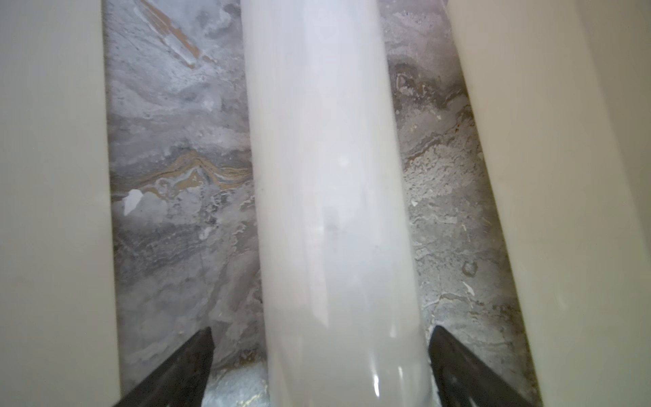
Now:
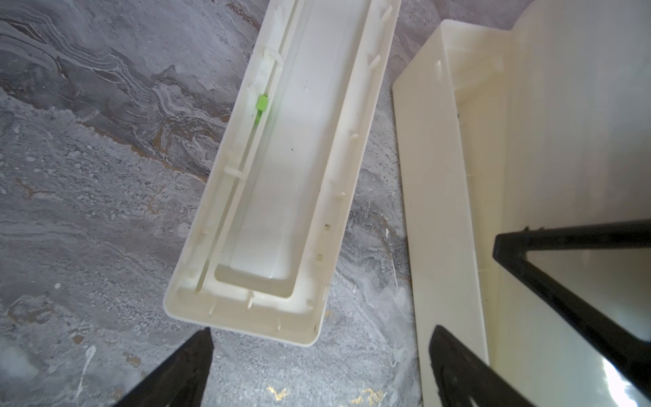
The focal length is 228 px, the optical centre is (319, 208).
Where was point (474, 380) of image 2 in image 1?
on the gripper
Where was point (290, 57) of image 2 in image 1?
out of view
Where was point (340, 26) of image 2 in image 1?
out of view
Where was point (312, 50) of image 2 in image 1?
out of view
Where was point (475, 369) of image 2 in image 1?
on the gripper
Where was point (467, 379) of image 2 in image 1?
on the gripper
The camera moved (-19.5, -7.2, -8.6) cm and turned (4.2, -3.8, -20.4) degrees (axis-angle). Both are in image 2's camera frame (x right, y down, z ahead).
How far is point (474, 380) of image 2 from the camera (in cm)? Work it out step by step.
In image 1: it moves with the camera, so can't triangulate
Depth ≈ 6.9 cm
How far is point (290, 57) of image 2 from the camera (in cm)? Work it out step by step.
In image 1: out of view, so can't triangulate
Depth ≈ 19.0 cm
